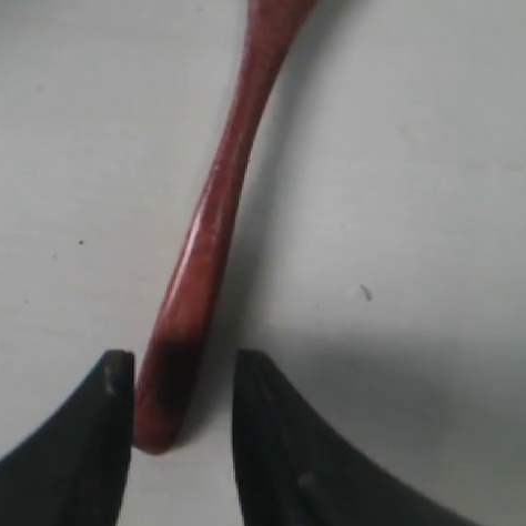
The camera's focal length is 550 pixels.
| the slim reddish-brown wooden spoon at [174, 352] left/right from fingers | left: 0.3 centimetres |
| TCP to the slim reddish-brown wooden spoon at [174, 352] along tool axis | 1.9 centimetres |
